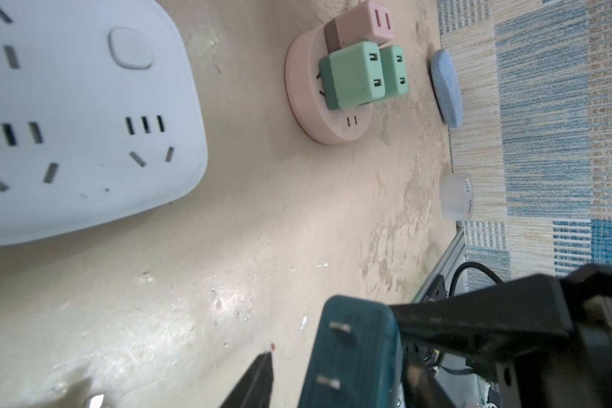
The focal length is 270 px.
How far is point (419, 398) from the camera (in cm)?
7.7
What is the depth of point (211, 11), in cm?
18.3
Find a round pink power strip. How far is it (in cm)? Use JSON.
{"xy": [339, 125], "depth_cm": 24.3}
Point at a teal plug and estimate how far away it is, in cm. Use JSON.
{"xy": [355, 62], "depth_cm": 20.4}
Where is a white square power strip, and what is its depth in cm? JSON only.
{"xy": [89, 147], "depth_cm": 10.9}
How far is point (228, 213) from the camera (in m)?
0.188
